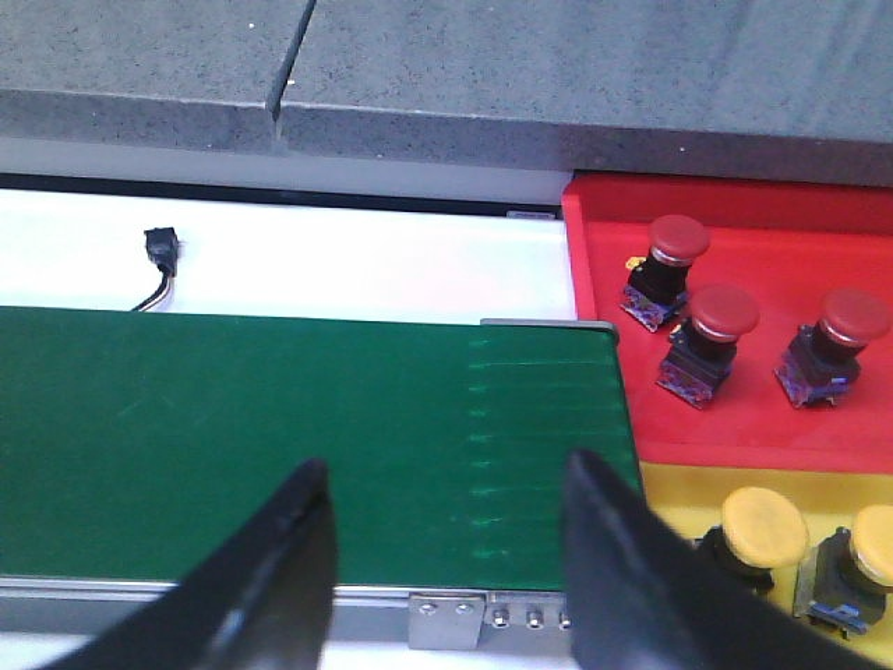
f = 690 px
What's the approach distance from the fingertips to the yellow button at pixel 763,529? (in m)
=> Close to 0.156 m.
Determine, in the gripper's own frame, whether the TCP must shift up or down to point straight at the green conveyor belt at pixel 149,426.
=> It's down.
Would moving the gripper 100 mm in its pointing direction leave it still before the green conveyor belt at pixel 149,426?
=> Yes.
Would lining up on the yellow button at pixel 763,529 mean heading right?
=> Yes.
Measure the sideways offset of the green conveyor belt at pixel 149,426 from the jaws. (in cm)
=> I'd say 14.7 cm to the left.
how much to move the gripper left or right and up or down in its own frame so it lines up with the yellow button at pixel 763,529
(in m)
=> You'd move 0.137 m to the right and 0.122 m down.
